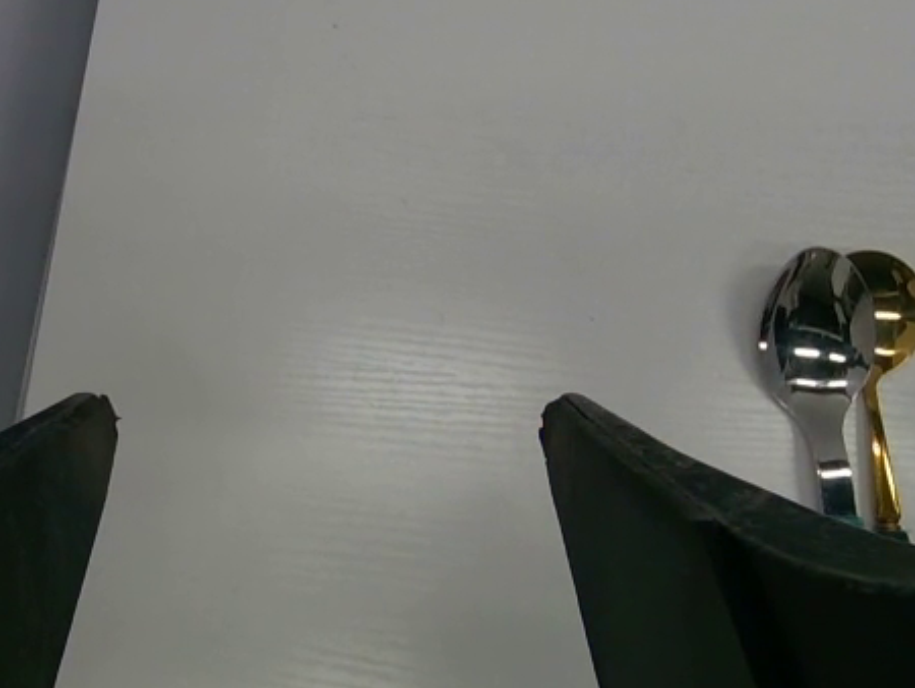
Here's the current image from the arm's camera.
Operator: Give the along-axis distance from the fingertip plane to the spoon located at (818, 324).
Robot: 9.5 cm
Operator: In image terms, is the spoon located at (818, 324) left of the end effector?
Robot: no
